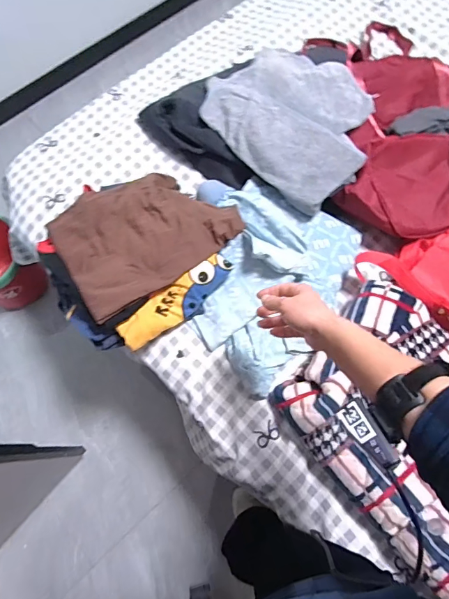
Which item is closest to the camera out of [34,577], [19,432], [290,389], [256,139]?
[290,389]

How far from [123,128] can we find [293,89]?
0.39 meters

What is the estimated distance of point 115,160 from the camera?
0.87 meters

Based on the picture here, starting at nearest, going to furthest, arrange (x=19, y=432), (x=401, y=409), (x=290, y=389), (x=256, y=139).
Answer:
(x=401, y=409)
(x=290, y=389)
(x=256, y=139)
(x=19, y=432)

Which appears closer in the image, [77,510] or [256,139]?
[256,139]

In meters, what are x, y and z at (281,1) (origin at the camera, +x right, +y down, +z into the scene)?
(0.149, -0.781, 1.054)

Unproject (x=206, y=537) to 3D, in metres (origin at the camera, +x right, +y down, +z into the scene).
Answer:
(-0.046, 0.619, 1.046)

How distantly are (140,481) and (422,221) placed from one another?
939mm

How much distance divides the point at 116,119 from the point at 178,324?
512mm

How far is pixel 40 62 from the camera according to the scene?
5.121ft

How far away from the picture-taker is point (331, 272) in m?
0.78

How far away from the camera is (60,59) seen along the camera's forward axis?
61.66 inches

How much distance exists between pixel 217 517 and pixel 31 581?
1.537ft

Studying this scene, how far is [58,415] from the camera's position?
1.12m

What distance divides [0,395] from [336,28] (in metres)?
1.31

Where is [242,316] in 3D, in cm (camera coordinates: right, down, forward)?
(3.5, 3.2, 75.5)

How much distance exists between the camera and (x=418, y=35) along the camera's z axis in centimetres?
100.3

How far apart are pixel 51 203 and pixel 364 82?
0.69 metres

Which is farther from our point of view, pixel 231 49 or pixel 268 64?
pixel 231 49

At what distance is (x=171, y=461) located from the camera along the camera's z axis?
1115 mm

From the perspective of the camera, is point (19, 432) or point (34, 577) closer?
point (34, 577)

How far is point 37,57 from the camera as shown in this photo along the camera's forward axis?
1.55 m

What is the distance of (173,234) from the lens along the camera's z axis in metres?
0.72
